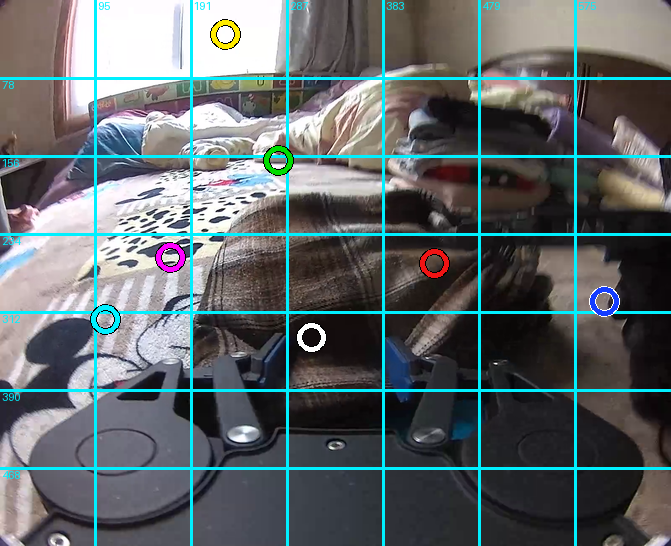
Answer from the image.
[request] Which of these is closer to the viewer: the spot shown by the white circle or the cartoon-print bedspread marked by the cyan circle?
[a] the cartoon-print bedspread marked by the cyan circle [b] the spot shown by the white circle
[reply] [b]
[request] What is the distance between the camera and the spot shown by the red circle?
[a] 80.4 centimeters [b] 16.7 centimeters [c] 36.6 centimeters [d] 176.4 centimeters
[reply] [b]
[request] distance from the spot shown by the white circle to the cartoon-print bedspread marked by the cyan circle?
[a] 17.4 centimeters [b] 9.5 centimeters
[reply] [a]
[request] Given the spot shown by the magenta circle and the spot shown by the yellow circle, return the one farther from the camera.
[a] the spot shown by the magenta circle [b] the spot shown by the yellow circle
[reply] [b]
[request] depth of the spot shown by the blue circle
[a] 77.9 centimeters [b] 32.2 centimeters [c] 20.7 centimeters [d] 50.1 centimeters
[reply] [c]
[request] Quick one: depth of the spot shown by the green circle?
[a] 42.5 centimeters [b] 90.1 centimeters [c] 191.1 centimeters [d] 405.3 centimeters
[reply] [b]
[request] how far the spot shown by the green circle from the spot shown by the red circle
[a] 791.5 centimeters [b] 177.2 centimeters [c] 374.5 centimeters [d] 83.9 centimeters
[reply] [d]
